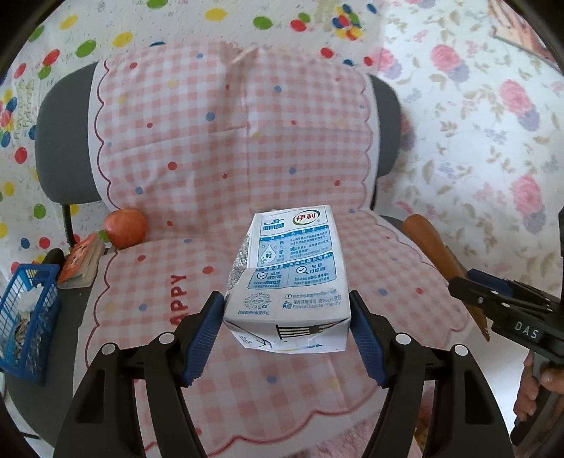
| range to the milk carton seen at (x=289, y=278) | 119 mm |
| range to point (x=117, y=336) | 172 mm |
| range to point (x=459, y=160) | 446 mm |
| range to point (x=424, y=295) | 280 mm |
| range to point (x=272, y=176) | 391 mm |
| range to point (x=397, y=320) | 241 mm |
